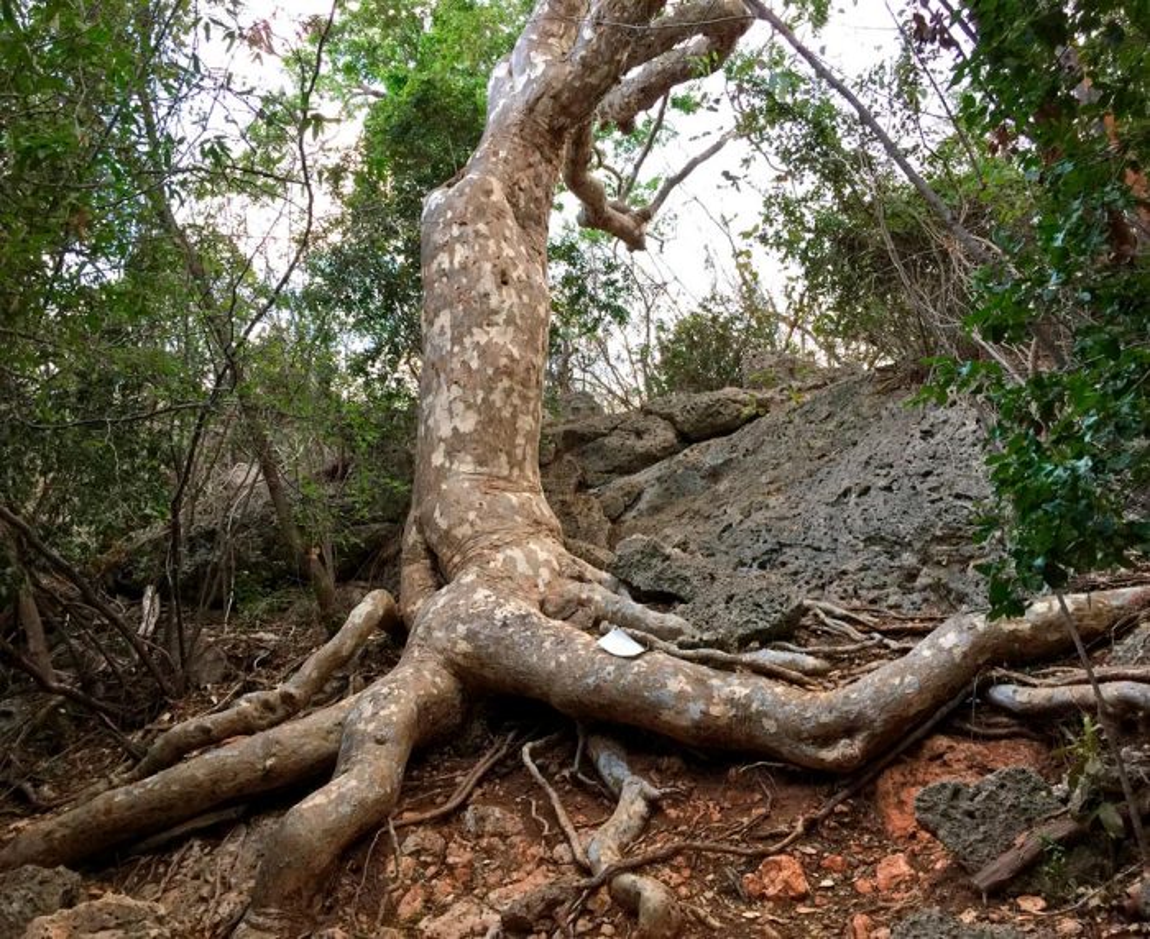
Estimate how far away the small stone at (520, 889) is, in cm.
343.2
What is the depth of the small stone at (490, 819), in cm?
385.5
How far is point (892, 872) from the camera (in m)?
3.107
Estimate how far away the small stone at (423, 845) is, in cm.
374.8
